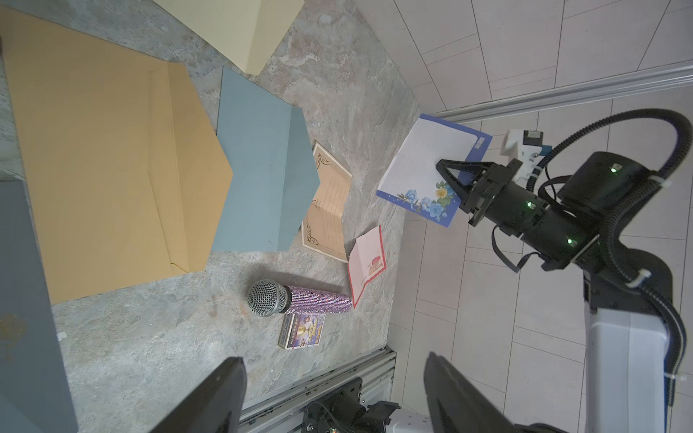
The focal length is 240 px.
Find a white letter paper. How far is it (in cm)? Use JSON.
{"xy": [420, 165], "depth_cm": 37.9}
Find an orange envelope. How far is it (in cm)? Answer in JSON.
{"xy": [105, 168], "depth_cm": 22.7}
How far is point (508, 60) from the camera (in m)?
0.538
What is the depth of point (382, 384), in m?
0.710
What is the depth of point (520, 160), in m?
0.337
